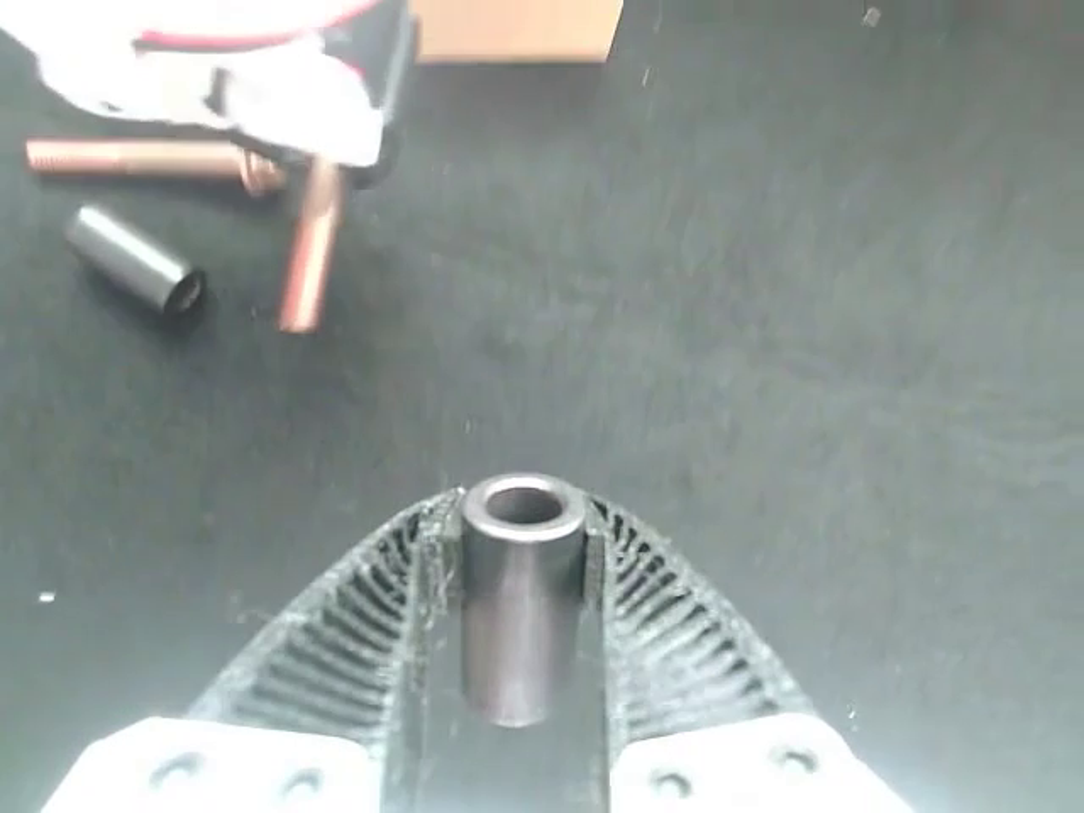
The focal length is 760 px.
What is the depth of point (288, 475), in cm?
22.8
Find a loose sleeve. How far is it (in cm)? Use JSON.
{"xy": [138, 258], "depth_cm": 21.7}
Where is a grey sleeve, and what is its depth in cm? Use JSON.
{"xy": [517, 612], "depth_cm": 12.1}
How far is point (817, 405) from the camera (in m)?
0.251
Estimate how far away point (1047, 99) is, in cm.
27.7
